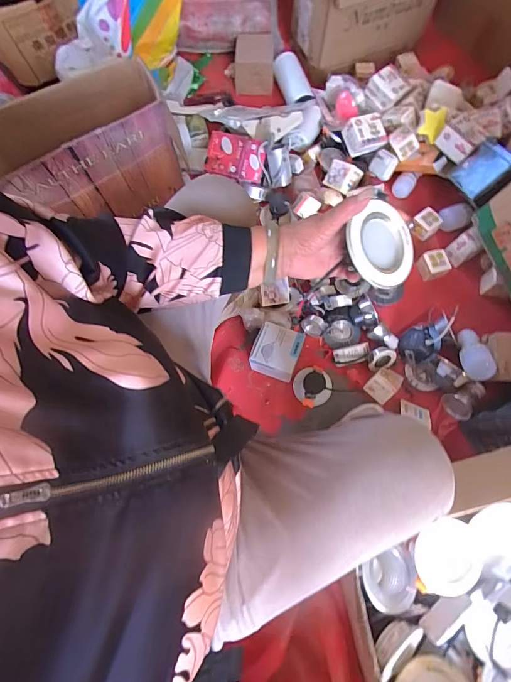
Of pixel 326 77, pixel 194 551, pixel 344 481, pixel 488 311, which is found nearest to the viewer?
pixel 194 551

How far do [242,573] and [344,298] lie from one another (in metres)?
0.633

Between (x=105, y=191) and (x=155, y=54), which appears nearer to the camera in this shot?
(x=105, y=191)

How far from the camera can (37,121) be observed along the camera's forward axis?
88.6 centimetres

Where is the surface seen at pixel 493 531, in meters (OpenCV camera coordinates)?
(0.390, 0.312, 0.614)

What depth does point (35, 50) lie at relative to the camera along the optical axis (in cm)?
107.7

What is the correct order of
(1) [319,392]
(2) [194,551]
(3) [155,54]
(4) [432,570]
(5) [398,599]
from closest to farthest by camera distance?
(2) [194,551], (5) [398,599], (4) [432,570], (1) [319,392], (3) [155,54]

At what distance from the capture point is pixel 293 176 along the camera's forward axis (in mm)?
1020

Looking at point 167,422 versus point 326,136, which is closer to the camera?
point 167,422

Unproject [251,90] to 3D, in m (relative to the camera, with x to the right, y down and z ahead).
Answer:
(-0.013, -0.803, 1.201)

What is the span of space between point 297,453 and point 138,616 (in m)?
0.237

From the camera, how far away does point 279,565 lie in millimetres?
369

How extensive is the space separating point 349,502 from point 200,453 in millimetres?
169

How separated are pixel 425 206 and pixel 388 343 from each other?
1.276 ft

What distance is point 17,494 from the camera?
17.8 centimetres

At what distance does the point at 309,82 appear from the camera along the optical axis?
110.7cm

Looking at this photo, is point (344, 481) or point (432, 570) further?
point (432, 570)

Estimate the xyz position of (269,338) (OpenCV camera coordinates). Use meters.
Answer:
(0.031, -0.006, 0.825)

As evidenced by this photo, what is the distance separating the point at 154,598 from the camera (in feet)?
0.741

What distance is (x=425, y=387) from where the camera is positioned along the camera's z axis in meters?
0.851

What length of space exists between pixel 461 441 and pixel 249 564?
637 mm

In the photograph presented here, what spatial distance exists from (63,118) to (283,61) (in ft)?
2.215

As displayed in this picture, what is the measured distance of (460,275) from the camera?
95.7 centimetres
